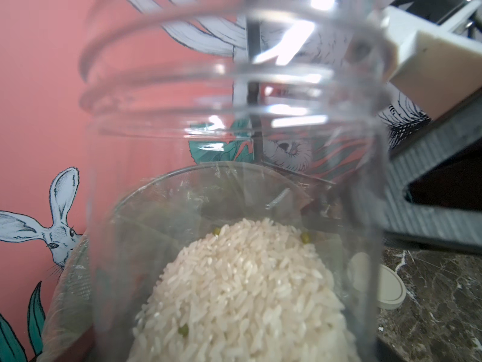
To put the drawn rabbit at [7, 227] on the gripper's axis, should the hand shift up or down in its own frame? Down.
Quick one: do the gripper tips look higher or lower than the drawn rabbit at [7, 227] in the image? Lower.
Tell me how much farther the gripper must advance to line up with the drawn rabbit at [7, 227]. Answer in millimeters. 204 millimeters.
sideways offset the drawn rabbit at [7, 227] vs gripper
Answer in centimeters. 36.7 centimeters to the left.
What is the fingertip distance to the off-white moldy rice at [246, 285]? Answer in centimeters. 3.5 centimeters.
